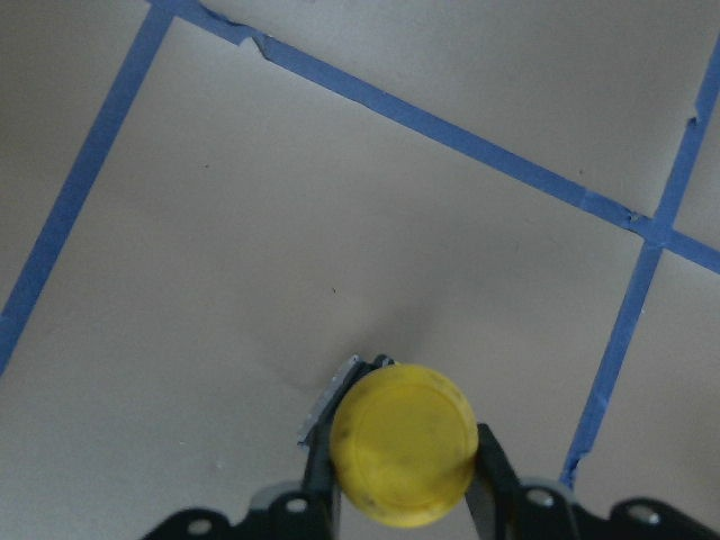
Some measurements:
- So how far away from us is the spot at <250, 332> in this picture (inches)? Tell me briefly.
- From the viewpoint of this photo, the spot at <250, 332> is 9 inches away.
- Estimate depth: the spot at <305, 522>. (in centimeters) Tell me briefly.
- The spot at <305, 522> sits 11 centimeters from the camera.
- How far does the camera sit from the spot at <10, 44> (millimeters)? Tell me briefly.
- In this image, the depth of the spot at <10, 44> is roughly 211 millimeters.
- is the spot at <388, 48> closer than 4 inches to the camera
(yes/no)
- No
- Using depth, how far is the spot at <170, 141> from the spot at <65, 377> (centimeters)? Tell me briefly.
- The spot at <170, 141> and the spot at <65, 377> sit about 10 centimeters from each other.
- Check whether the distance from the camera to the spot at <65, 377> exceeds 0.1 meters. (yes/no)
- Yes
